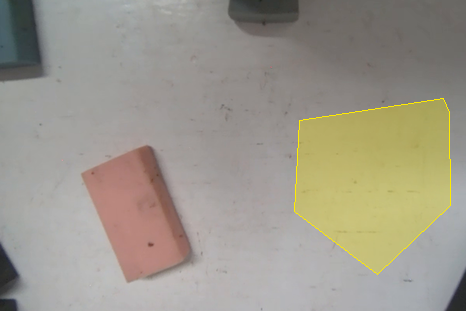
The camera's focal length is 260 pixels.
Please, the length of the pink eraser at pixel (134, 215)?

43 millimeters

